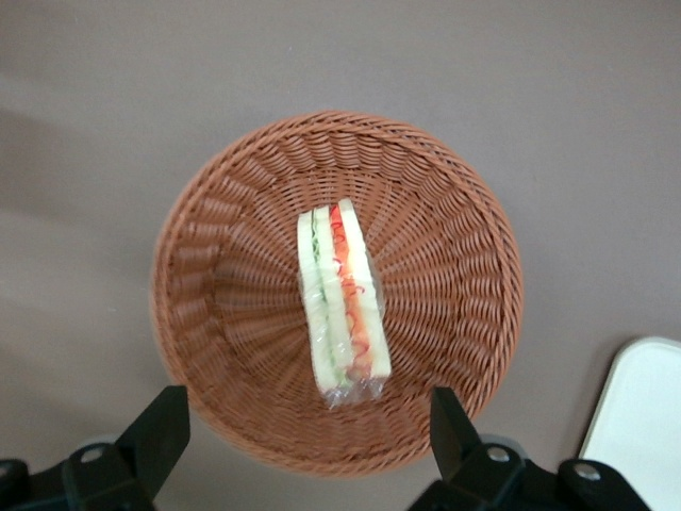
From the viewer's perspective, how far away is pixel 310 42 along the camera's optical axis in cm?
35.5

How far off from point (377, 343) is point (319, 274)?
65mm

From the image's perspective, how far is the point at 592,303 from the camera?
0.38 m

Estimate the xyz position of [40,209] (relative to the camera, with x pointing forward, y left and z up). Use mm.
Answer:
(371, 274, 47)

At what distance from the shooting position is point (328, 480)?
0.40 metres

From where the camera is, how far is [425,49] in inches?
14.02

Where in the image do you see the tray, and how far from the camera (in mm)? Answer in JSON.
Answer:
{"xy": [638, 427], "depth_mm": 391}

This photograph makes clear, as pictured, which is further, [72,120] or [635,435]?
[635,435]

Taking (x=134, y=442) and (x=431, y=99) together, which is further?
(x=431, y=99)

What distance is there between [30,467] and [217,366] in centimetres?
22.5

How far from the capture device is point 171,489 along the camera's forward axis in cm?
40.2

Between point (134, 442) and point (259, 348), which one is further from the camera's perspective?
point (259, 348)

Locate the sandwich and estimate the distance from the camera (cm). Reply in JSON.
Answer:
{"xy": [341, 303], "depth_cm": 27.6}

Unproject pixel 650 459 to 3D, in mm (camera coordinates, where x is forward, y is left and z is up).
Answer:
(395, -295, -190)

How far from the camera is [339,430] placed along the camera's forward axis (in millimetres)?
366

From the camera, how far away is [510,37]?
1.164 ft

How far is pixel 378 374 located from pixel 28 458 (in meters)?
0.37

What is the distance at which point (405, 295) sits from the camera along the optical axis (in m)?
0.37

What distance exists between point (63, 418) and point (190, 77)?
342 millimetres
